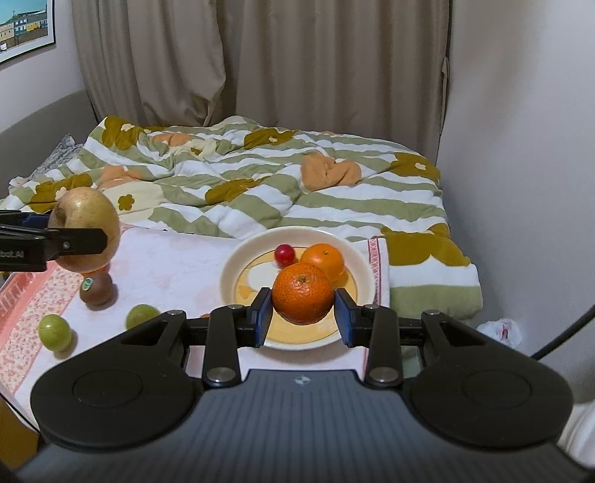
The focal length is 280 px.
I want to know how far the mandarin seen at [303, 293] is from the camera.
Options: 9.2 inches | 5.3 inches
5.3 inches
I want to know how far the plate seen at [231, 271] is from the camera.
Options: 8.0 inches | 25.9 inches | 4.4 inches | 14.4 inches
14.4 inches
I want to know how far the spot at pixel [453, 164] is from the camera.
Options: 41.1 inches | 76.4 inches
41.1 inches
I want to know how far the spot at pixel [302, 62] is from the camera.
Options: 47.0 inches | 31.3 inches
47.0 inches
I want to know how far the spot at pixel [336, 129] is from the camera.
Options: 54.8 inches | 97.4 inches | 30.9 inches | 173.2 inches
54.8 inches
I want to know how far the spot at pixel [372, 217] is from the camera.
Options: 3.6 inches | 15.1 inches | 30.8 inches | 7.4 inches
30.8 inches
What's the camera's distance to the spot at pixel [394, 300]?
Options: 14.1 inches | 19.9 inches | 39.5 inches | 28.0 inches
19.9 inches
